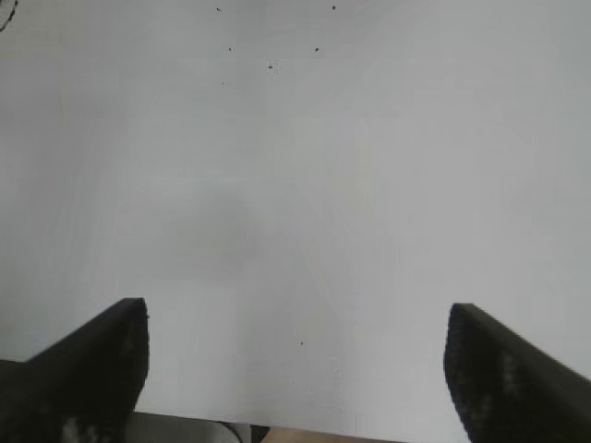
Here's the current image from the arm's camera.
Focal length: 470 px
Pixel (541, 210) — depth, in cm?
33.5 cm
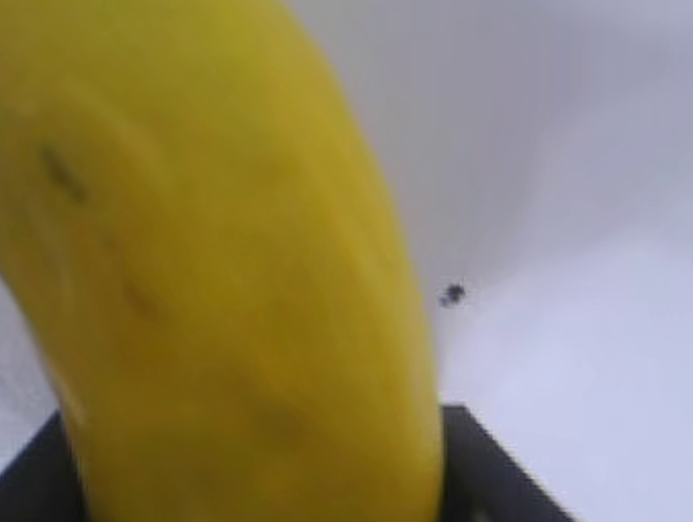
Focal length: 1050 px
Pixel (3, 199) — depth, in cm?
8.6 cm
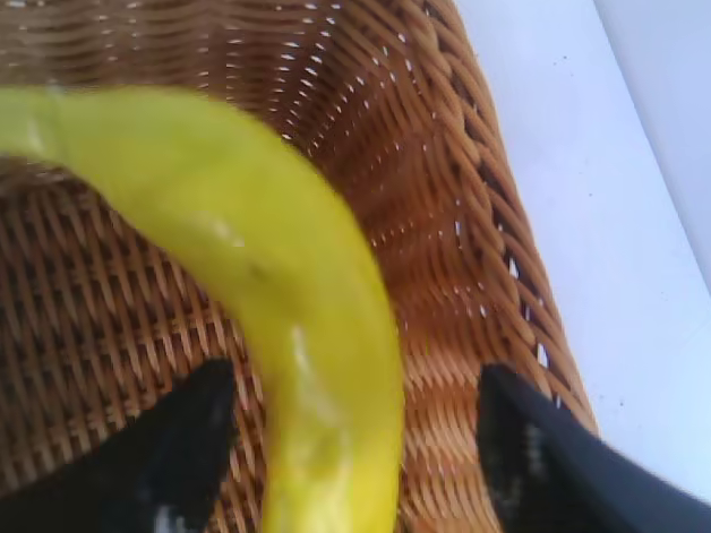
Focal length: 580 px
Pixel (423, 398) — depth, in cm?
18.7 cm
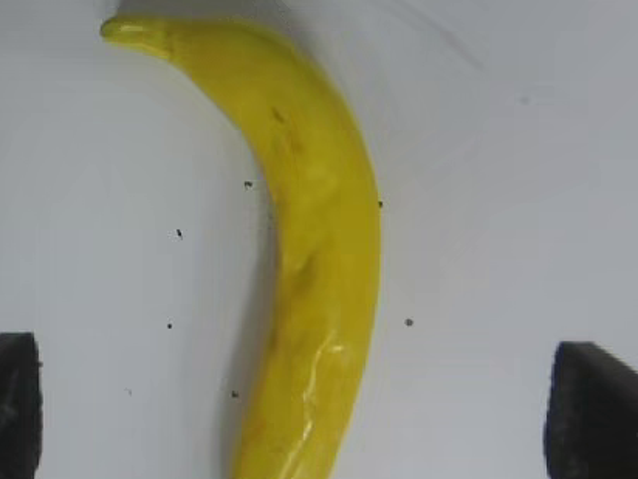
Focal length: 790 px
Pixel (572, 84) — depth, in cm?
28.7 cm
